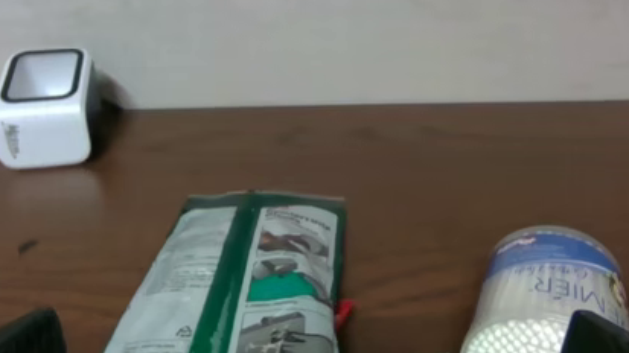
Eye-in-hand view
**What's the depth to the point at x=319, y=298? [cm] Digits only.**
27.6

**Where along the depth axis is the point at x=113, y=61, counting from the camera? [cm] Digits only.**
58.2

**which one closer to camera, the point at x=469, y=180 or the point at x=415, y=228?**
point at x=415, y=228

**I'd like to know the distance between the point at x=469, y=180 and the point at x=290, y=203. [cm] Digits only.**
18.2

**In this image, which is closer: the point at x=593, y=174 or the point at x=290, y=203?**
point at x=290, y=203

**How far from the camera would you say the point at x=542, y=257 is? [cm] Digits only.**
26.0

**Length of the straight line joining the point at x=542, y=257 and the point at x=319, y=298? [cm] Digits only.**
12.1

